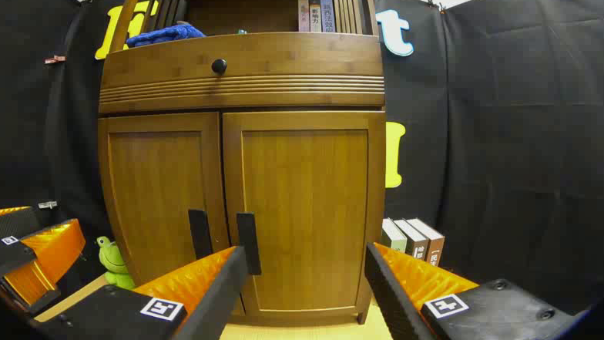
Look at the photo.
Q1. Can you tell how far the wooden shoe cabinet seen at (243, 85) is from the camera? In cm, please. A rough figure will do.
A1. 38 centimetres

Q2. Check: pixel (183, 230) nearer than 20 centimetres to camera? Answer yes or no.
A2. no

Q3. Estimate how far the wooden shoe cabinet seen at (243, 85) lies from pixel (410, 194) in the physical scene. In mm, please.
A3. 971 millimetres

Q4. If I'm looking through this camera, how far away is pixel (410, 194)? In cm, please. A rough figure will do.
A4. 108 centimetres

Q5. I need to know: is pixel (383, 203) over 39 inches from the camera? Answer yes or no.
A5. no

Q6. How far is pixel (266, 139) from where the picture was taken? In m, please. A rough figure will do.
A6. 0.40 metres

